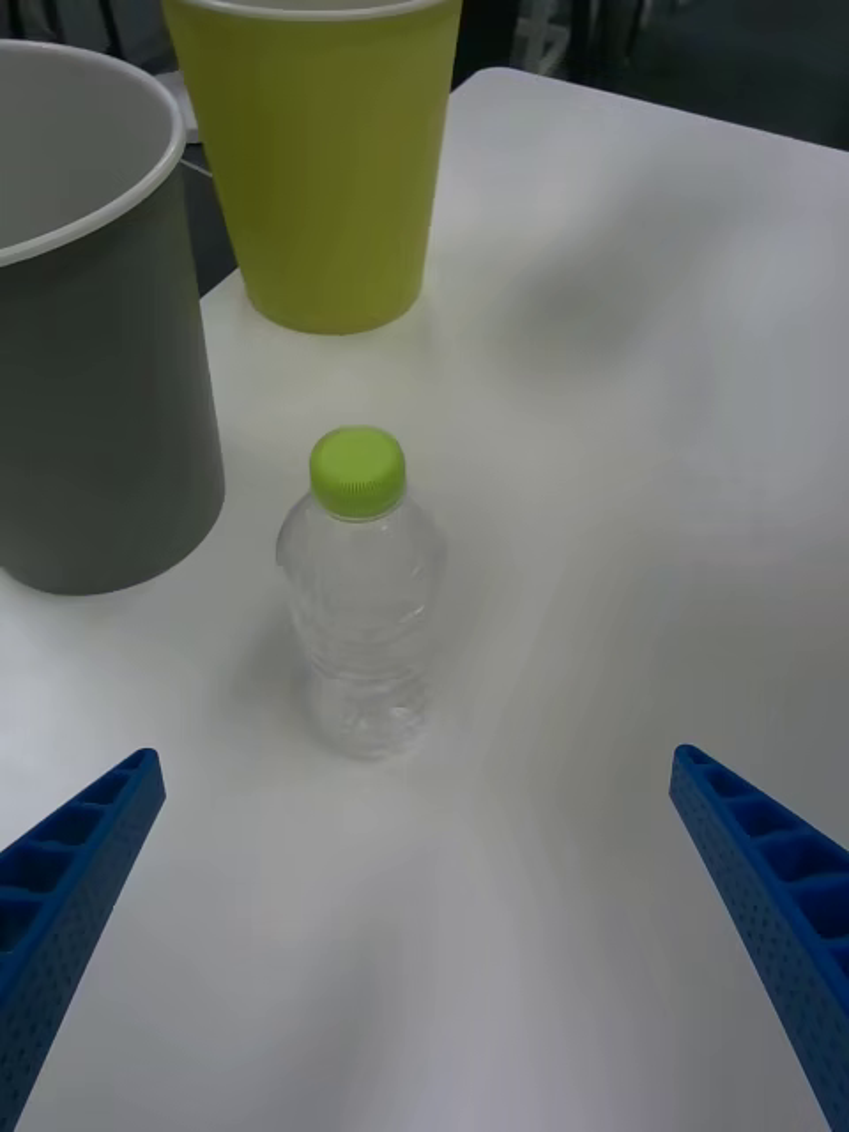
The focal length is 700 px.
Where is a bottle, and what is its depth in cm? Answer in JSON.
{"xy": [363, 611], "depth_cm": 25.5}
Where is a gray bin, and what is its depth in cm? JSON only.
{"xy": [91, 356], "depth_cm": 29.7}
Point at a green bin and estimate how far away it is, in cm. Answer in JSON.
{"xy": [319, 161], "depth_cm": 45.7}
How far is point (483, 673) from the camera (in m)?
0.411
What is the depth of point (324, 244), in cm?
51.2
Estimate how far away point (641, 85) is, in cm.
283.4
